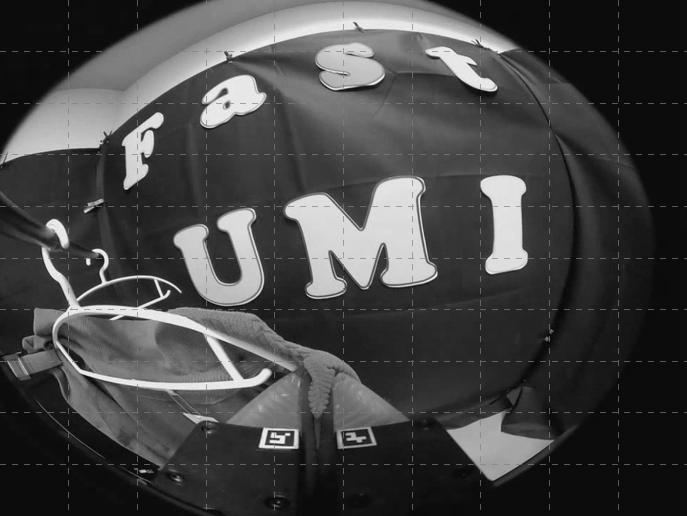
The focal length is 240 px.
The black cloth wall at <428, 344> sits 61.9 centimeters from the camera.
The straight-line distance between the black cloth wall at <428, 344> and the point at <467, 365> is 23.3 centimeters.
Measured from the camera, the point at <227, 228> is 58.3 centimeters away.
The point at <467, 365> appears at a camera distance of 64.4 centimeters.
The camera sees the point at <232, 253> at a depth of 59.9 centimeters.
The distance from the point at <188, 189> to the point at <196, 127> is 25.1 centimeters.
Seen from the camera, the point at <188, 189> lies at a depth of 55.8 centimeters.
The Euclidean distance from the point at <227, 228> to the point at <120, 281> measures 65.0 centimeters.
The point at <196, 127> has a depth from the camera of 50.8 centimeters.
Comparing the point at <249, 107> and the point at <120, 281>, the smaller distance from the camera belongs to the point at <249, 107>.
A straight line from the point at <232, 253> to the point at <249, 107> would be 51.6 centimeters long.
